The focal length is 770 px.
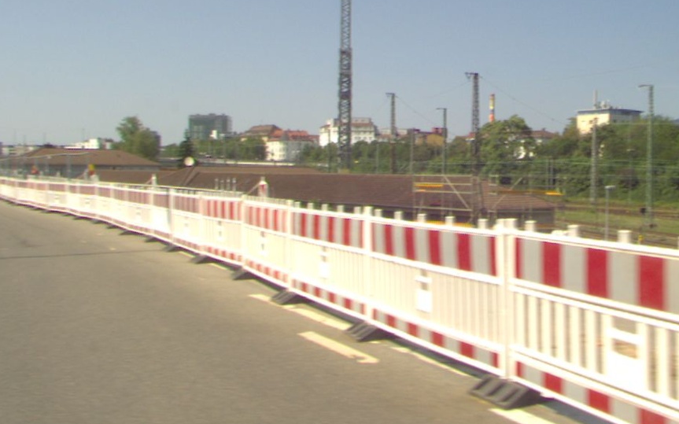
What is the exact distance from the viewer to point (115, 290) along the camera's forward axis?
32.8 feet

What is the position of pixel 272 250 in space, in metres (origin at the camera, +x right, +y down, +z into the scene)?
(-0.78, 0.44, 9.56)

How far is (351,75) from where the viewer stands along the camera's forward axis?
7650cm

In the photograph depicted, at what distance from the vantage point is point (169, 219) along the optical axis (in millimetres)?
15340

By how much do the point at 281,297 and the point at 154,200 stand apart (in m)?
8.78

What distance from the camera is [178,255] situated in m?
14.0

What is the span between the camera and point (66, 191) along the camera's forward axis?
88.3 ft

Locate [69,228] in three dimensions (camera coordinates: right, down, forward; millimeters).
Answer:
(-6654, 370, 20269)

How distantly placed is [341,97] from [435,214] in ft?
92.7

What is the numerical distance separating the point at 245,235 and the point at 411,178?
4702cm

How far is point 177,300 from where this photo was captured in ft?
29.8

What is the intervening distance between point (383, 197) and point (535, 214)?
1109 centimetres

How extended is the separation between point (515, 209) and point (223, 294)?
40.9 m

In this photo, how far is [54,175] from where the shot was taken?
1199 inches

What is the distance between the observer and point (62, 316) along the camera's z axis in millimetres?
8327

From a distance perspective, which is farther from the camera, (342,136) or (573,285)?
(342,136)

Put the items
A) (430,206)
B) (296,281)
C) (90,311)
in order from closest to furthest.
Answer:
(90,311), (296,281), (430,206)

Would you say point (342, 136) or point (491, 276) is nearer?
point (491, 276)

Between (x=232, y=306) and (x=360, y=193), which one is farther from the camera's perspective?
(x=360, y=193)

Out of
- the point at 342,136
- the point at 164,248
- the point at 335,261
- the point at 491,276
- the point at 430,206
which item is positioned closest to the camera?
the point at 491,276

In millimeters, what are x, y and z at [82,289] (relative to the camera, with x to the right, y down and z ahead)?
(-3134, 910, 10054)

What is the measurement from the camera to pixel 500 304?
8.51 m

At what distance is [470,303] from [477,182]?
144ft
